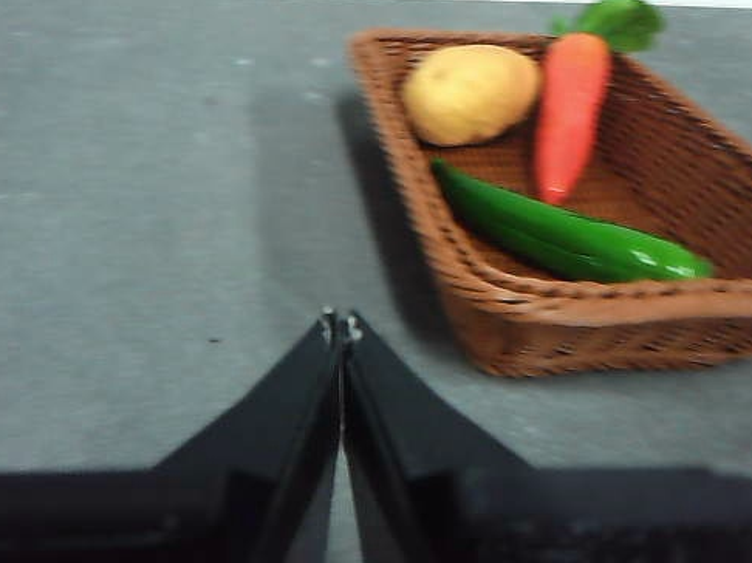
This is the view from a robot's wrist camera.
Question: Along the approach vector, what's the offset from the TCP to the brown wicker basket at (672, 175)? Answer in a sentence.
Answer: In the pointing direction, the distance still to close between the jaws and the brown wicker basket is 0.263 m.

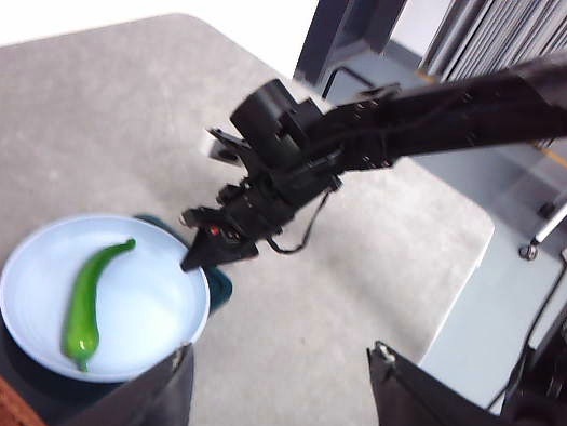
Question: Along the approach vector, what's the offset from the TCP to the pepper? Answer in a sentence.
Answer: In the pointing direction, the distance still to close between the jaws and the pepper is 0.304 m.

